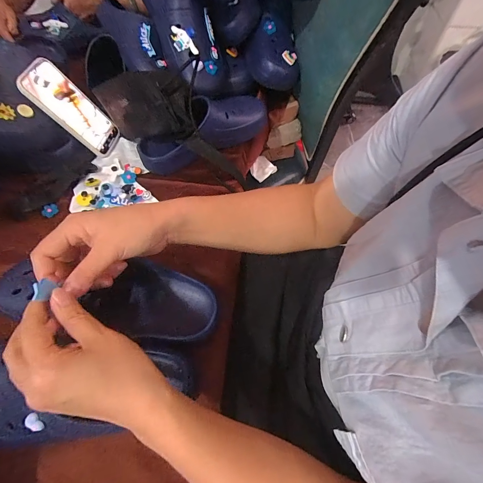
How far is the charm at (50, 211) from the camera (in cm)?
49.5
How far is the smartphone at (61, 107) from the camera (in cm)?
52.3
